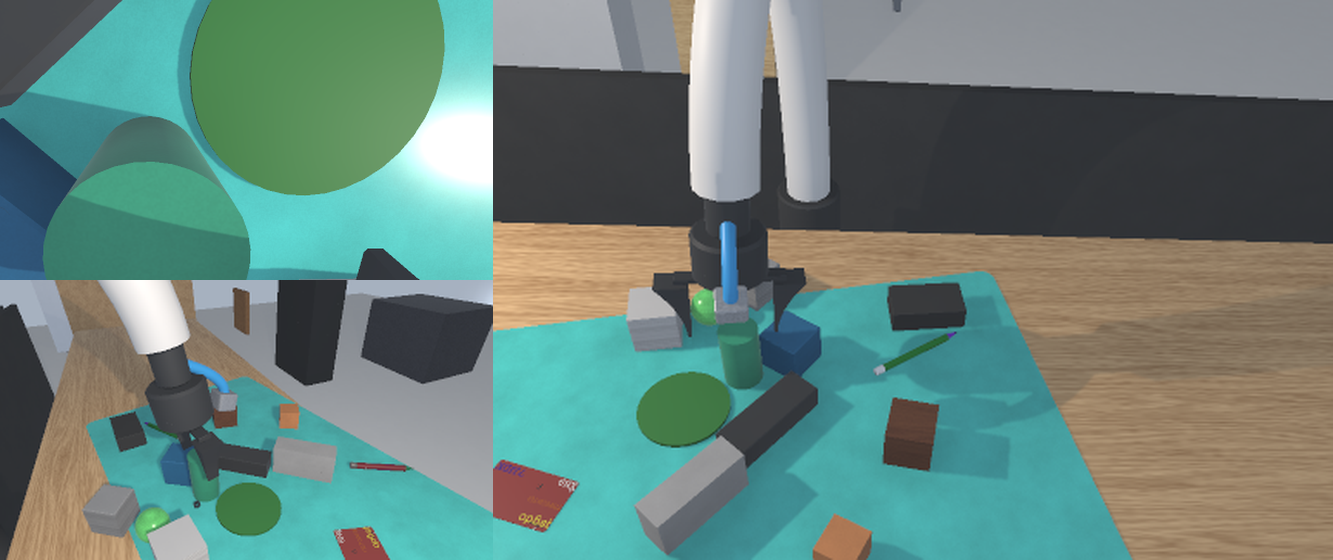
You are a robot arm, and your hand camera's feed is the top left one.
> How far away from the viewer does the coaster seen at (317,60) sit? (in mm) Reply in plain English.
The depth is 141 millimetres.
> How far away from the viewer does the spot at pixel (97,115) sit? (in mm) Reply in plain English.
The depth is 126 millimetres.
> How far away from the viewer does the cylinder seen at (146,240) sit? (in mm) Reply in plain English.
The depth is 64 millimetres.
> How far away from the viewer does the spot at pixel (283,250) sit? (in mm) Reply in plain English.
The depth is 158 millimetres.
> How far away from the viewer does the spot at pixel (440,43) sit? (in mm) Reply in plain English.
The depth is 153 millimetres.
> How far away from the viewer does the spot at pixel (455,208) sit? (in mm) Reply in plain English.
The depth is 176 millimetres.
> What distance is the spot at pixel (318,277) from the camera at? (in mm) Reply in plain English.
It's 165 millimetres away.
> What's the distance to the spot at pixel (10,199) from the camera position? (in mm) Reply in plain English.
Maybe 80 millimetres.
